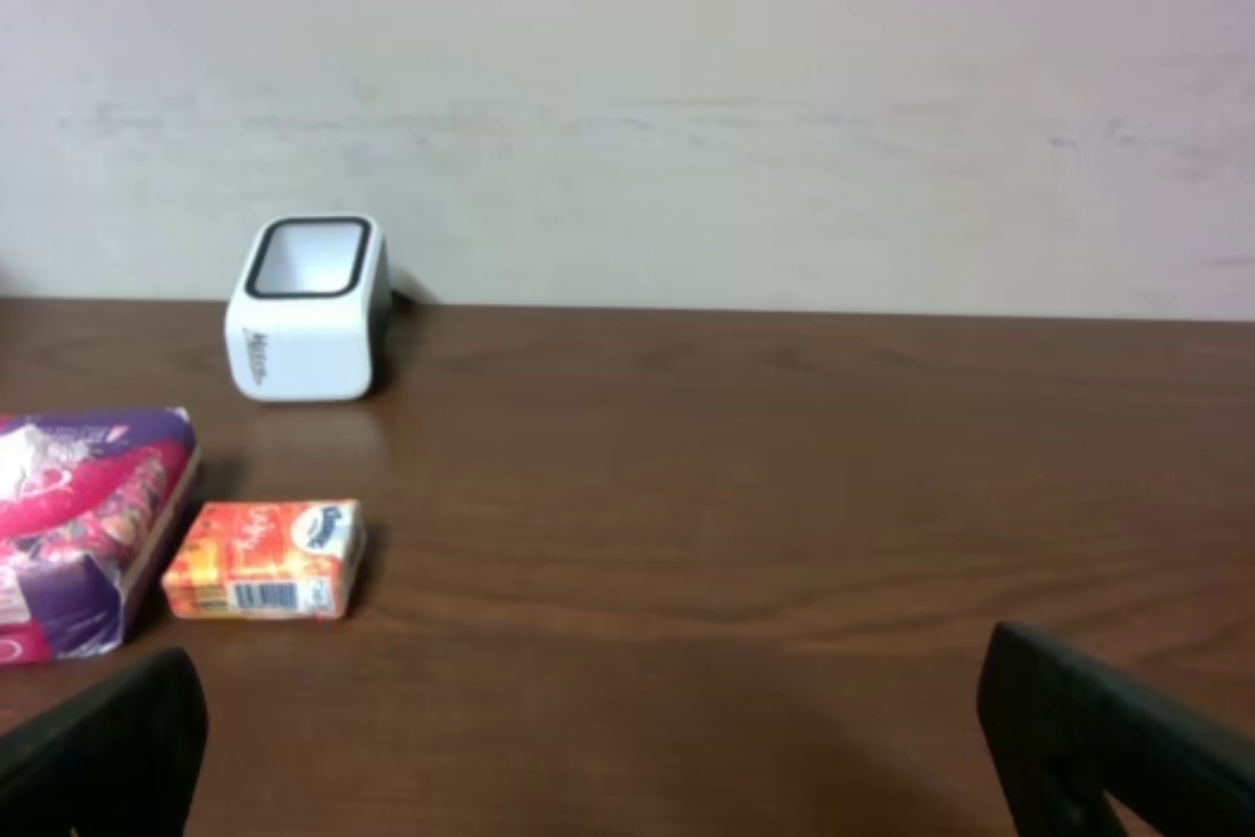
To pick up the bar wrapper at x=267, y=555, how wide is it across? Tell me briefly.
To fit around the bar wrapper at x=267, y=555, the fingers should spread 0.050 m.
How long would the bar wrapper at x=267, y=555 be if I held it up to a ruler? Tell me briefly.
The true length of the bar wrapper at x=267, y=555, not its pixel size, is 0.073 m.
